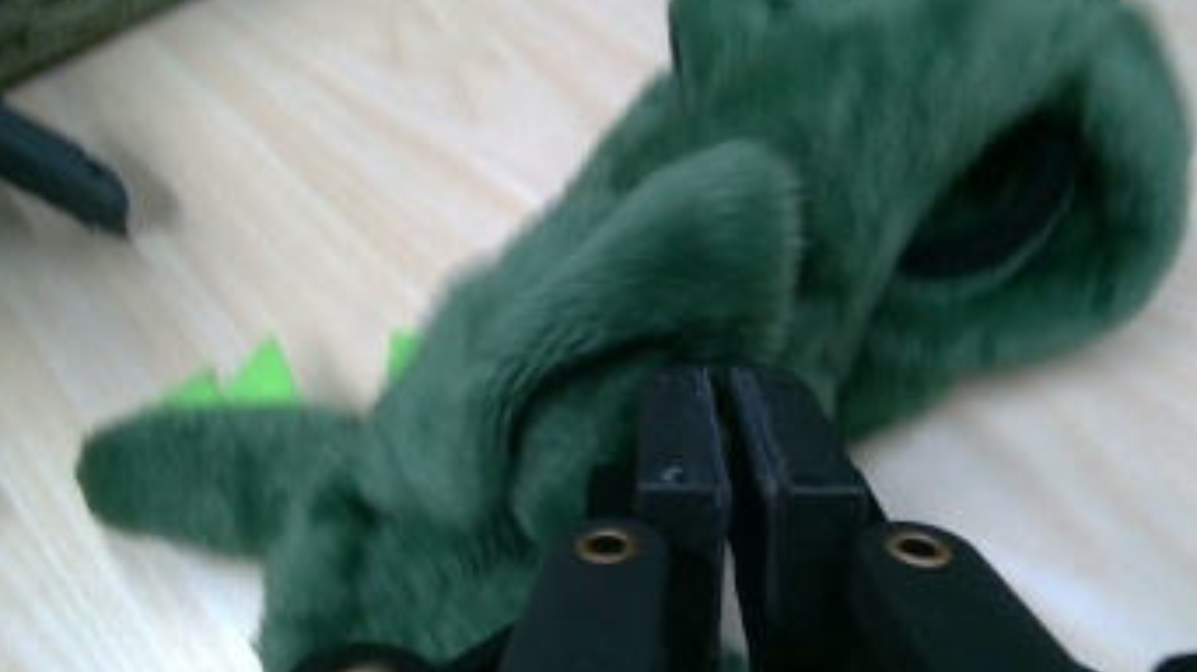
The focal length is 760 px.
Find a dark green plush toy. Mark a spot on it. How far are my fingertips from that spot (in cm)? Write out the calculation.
Where the fingertips would meet: at (699, 411), depth: about 11.2 cm
Dark green plush toy: at (869, 208), depth: about 11.4 cm
Forward = object depth - fingertip depth = 11.4 - 11.2 = 0.2 cm
Right of the fingertips: about 2.6 cm
Down from the fingertips: about -3.0 cm
Straight-line distance = sqrt(forward^2 + right^2 + down^2) = sqrt(0.2^2 + 2.6^2 + (-3.0)^2) = 4.0 cm
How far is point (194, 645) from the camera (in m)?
0.15
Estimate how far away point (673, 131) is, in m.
0.13
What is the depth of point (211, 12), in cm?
27.0
